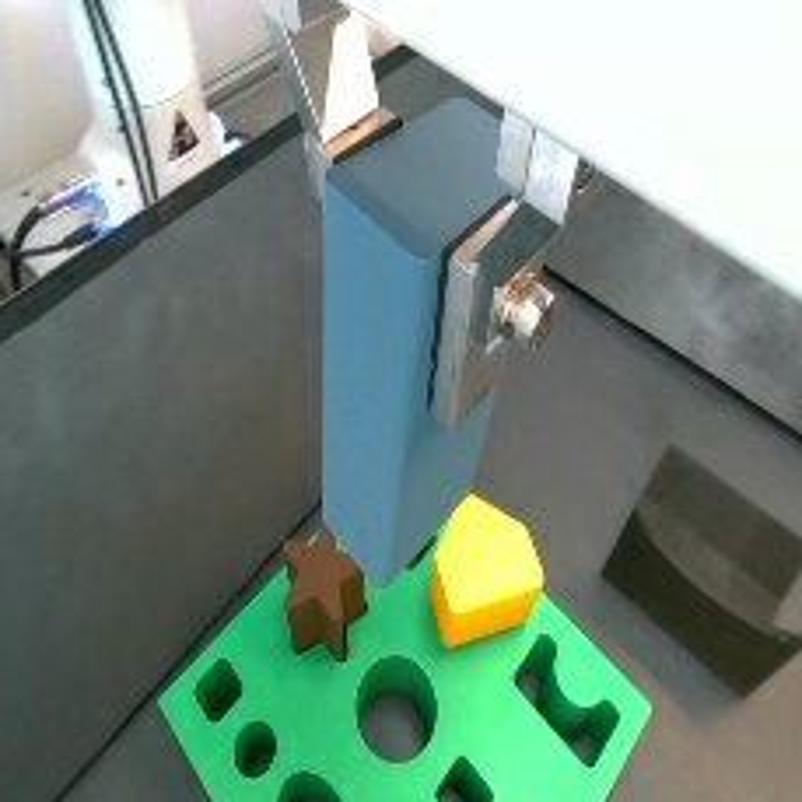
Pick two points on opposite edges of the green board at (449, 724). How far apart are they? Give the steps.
Actual span ≈ 30.3 cm
Edges: (169, 724), (642, 724)
Apparent span = 642 − 169 = 473 px
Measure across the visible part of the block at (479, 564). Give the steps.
Actual span ≈ 6.8 cm
Edges: (431, 581), (534, 547)
Apparent span = √((534 − 431)² + (581 − 547)²) = 108 px
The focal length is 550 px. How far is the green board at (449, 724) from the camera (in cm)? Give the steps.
Depth = focal length × actual span ÷ apparent span = 550 × 30.3 ÷ 473 = 35.2 cm
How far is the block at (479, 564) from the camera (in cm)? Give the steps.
Depth = focal length × actual span ÷ apparent span = 550 × 6.8 ÷ 108 = 34.6 cm
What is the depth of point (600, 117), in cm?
7.0
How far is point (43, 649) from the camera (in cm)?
36.5
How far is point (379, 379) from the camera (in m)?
0.139
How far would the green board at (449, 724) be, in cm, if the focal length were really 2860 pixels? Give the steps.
Depth = focal length × actual span ÷ apparent span = 2860 × 30.3 ÷ 473 = 183.2 cm
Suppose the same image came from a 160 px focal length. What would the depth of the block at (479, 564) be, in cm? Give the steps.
Depth = focal length × actual span ÷ apparent span = 160 × 6.8 ÷ 108 = 10.1 cm
